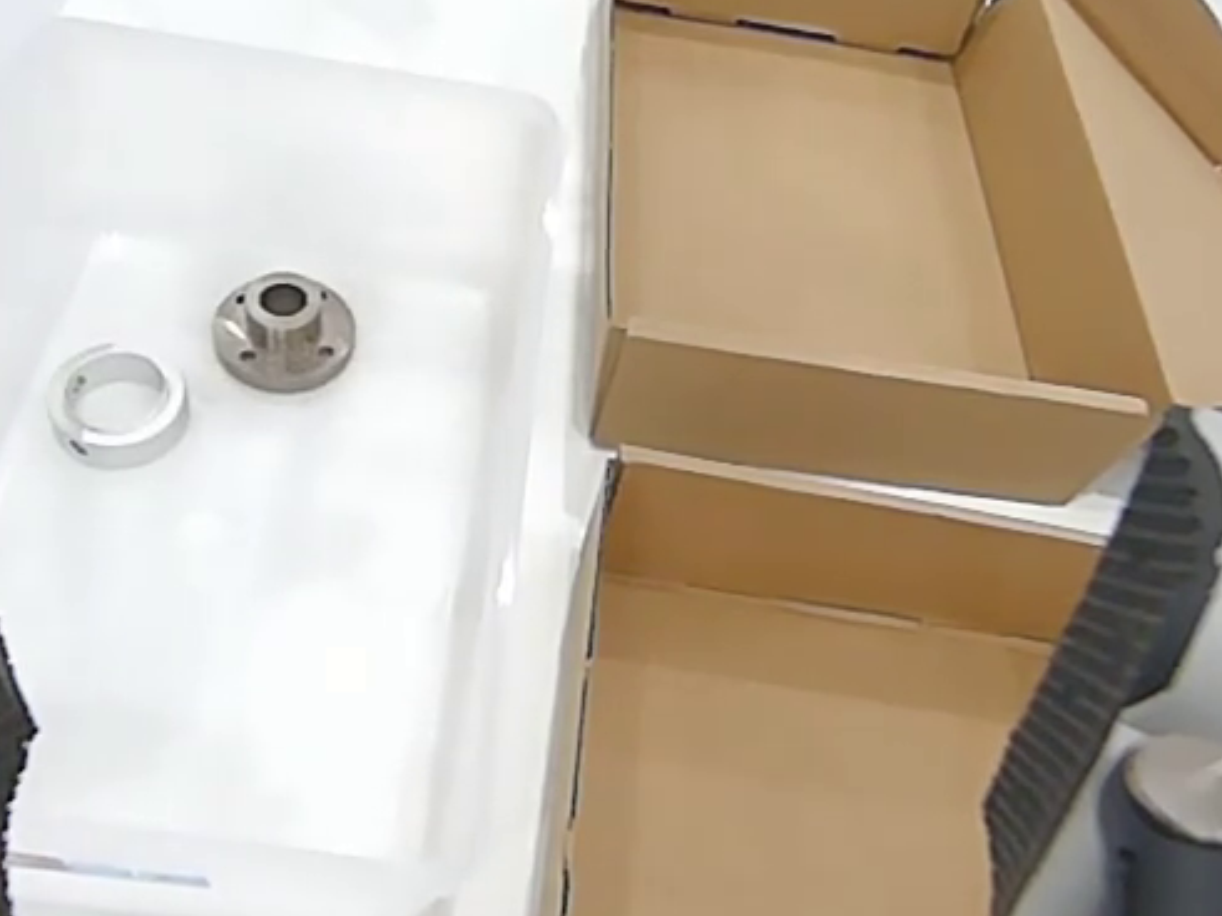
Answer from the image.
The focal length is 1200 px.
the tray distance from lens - 50.1 cm
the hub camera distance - 46.1 cm
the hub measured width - 5.5 cm
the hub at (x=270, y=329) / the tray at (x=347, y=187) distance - 7.9 cm
